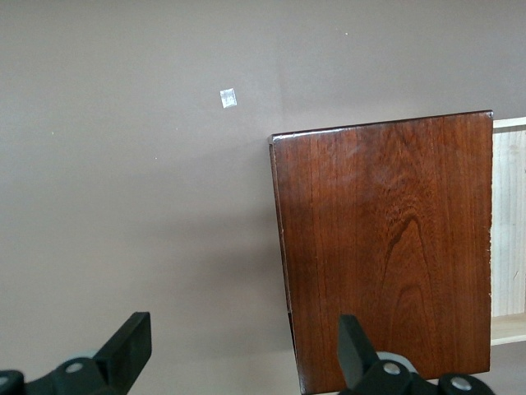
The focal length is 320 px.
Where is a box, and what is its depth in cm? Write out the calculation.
Location: (386, 246)
Endpoints: (282, 265), (490, 241)
Span in pixels = √((490 − 282)² + (265 − 241)²) = 209 px
Physical span ≈ 25.7 cm
Distance = focal length × physical span / span in pixels = 320 × 25.7 / 209 = 39.3 cm
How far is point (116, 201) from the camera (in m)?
0.571
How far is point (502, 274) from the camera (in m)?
0.499
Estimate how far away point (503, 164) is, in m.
0.466
